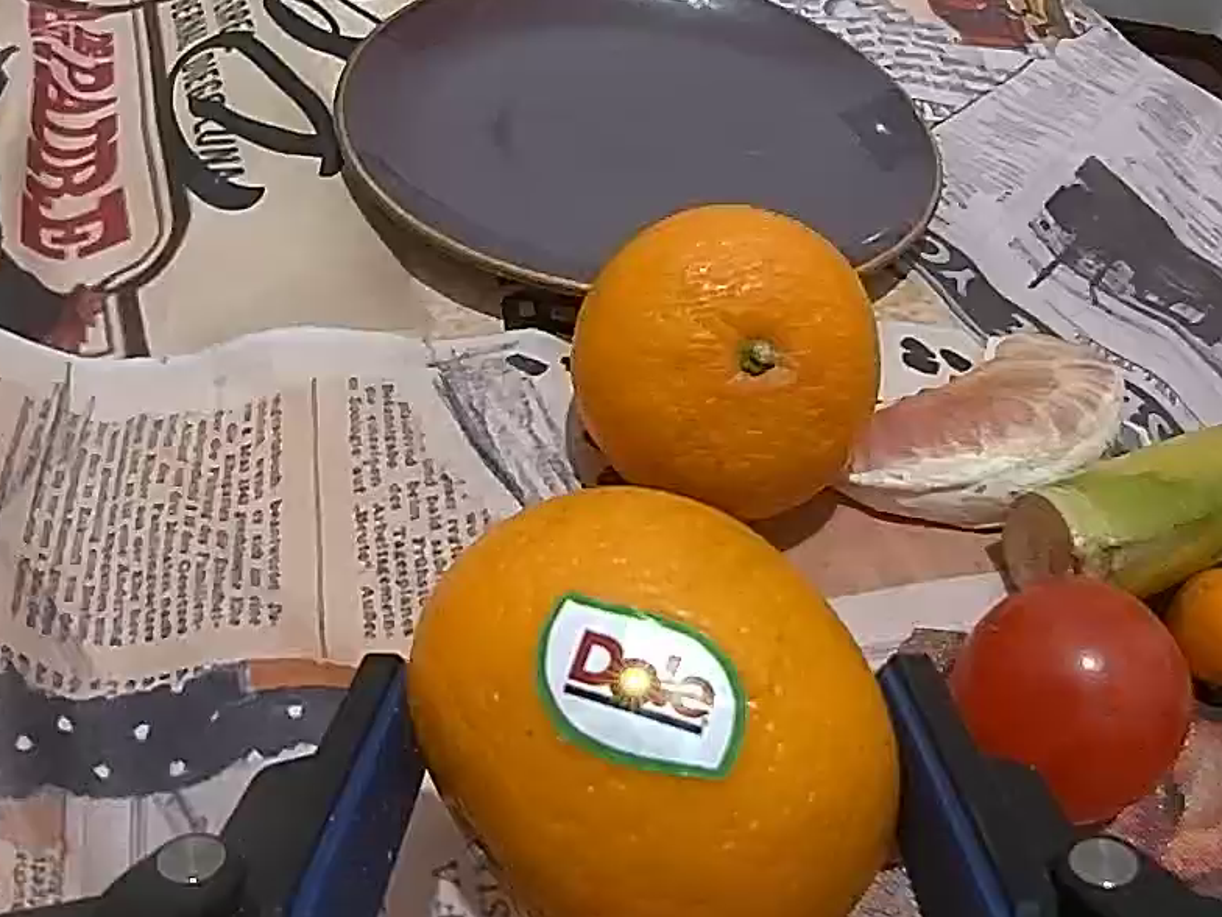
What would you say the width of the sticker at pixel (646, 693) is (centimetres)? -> 1.9 centimetres
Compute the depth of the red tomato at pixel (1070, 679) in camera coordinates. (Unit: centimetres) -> 15.5 centimetres
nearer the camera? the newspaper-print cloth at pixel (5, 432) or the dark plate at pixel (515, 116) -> the newspaper-print cloth
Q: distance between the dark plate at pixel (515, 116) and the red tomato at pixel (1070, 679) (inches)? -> 9.4 inches
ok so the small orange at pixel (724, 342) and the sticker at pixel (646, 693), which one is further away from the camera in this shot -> the small orange
